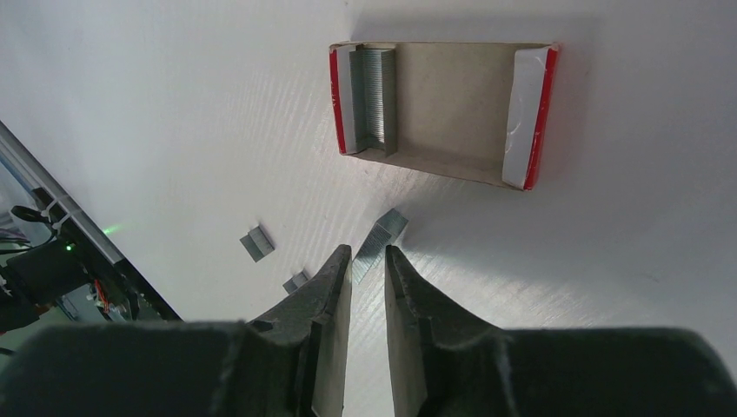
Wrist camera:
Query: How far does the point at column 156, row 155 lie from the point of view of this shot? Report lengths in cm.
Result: Around 24.6 cm.
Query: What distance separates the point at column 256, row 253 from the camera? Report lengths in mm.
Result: Estimated at 213 mm.
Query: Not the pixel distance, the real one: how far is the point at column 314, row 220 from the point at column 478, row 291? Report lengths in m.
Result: About 0.082 m apart.
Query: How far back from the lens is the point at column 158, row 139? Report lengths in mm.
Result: Maybe 235 mm.
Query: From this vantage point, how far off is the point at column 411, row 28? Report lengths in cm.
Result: Close to 11.2 cm.
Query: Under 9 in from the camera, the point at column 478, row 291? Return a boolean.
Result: true
